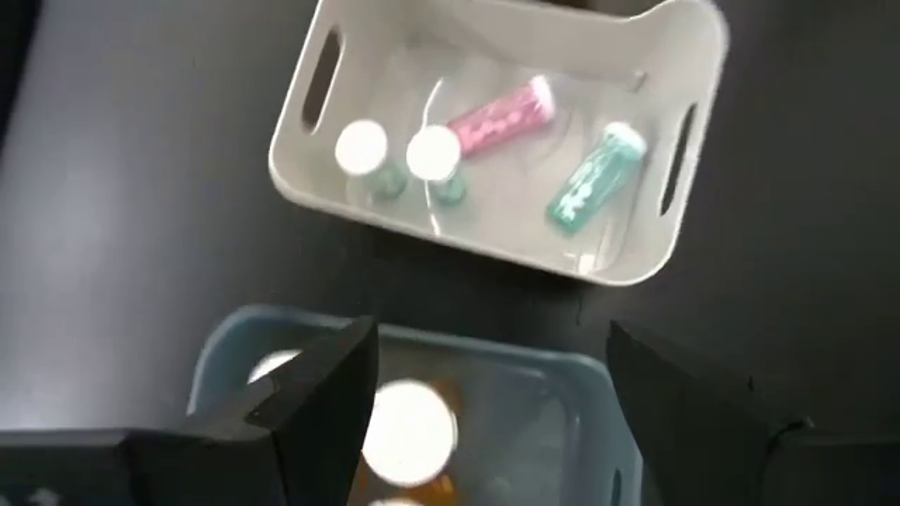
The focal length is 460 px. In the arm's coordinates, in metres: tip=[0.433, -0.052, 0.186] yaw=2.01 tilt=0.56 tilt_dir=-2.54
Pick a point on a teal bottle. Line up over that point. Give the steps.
Teal bottle: at (591, 176)
Where the gripper would land: (500, 345)
Gap right in the image ≈ 0.054 m
Gap up in the image ≈ 0.095 m
Image right, in the arm's axes = (cos(yaw), sin(yaw)) = (cos(2.01), sin(2.01)) = (-0.425, 0.905)
Image up, in the arm's axes = (-sin(yaw), cos(yaw)) = (-0.905, -0.425)
Move = gap right × image right + gap up × image up = 0.054 × (-0.425, 0.905) + 0.095 × (-0.905, -0.425) = (-0.109, 0.008) m
Goal = tip + move = (0.433, -0.052) + (-0.109, 0.008) = (0.324, -0.044) m
Length of the move = √((-0.109)² + 0.008²) = 0.109 m
Lined up before the move (within 0.02 m)? 0.109 ≥ 0.02, so no
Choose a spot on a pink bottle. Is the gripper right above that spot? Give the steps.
Pink bottle: at (502, 115)
Where the gripper would land: (500, 345)
Gap right in the image ≈ 0.005 m
Gap up in the image ≈ 0.135 m
Image right, in the arm's axes = (cos(yaw), sin(yaw)) = (cos(2.01), sin(2.01)) = (-0.425, 0.905)
Image up, in the arm's axes = (-sin(yaw), cos(yaw)) = (-0.905, -0.425)
Move = gap right × image right + gap up × image up = 0.005 × (-0.425, 0.905) + 0.135 × (-0.905, -0.425) = (-0.124, -0.053) m
Goal = tip + move = (0.433, -0.052) + (-0.124, -0.053) = (0.309, -0.105) m
Length of the move = √((-0.124)² + (-0.053)²) = 0.135 m
Lined up (within 0.02 m)? 0.135 ≥ 0.02, so no
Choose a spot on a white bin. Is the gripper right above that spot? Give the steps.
White bin: at (661, 56)
Where the gripper would land: (500, 345)
Gap right in the image ≈ 0.089 m
Gap up in the image ≈ 0.148 m
Image right, in the arm's axes = (cos(yaw), sin(yaw)) = (cos(2.01), sin(2.01)) = (-0.425, 0.905)
Image up, in the arm's axes = (-sin(yaw), cos(yaw)) = (-0.905, -0.425)
Move = gap right × image right + gap up × image up = 0.089 × (-0.425, 0.905) + 0.148 × (-0.905, -0.425) = (-0.172, 0.018) m
Goal = tip + move = (0.433, -0.052) + (-0.172, 0.018) = (0.261, -0.034) m
Length of the move = √((-0.172)² + 0.018²) = 0.173 m
Lined up (within 0.02 m)? 0.173 ≥ 0.02, so no
